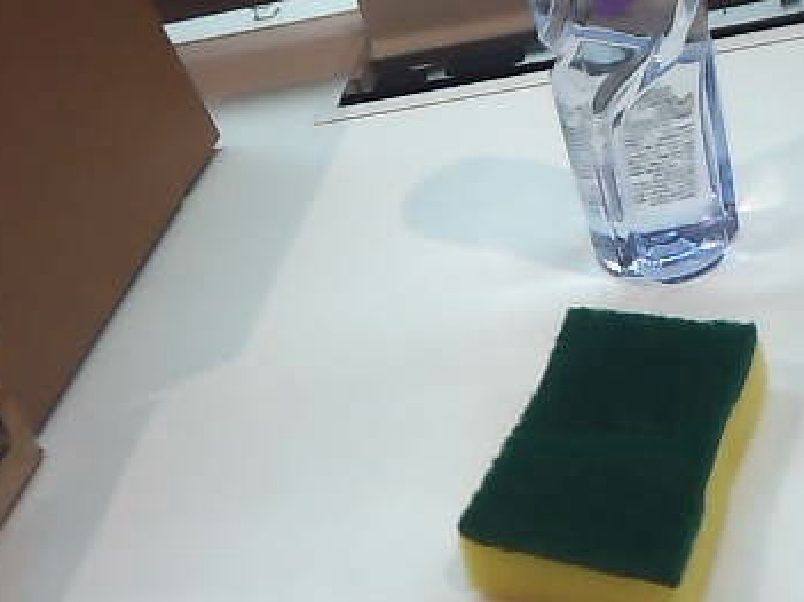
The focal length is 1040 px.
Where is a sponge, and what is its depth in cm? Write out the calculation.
Location: (592, 523)
Edge pixels: (514, 428), (727, 493)
Size in the image = √((727 − 514)² + (493 − 428)²) = 223 px
Actual size ≈ 6.8 cm
Distance from the camera = focal length × actual size ÷ size in the image = 1040 × 6.8 ÷ 223 = 31.7 cm
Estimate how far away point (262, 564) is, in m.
0.353
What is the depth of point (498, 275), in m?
0.449
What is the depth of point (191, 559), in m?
0.361
